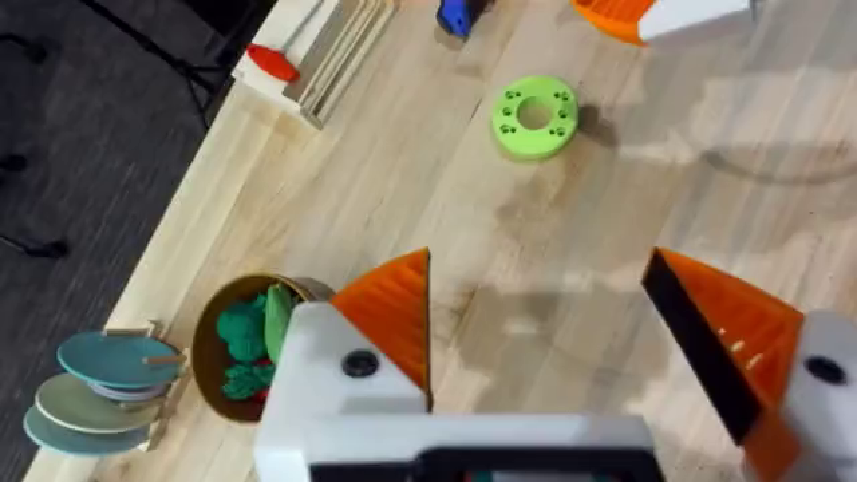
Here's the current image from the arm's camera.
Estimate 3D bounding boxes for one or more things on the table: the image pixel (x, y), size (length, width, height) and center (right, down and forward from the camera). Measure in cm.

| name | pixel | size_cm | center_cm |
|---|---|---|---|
| green ring | [522, 143] | [8.7, 8.4, 2.0] | [11.2, -12.6, 51.7] |

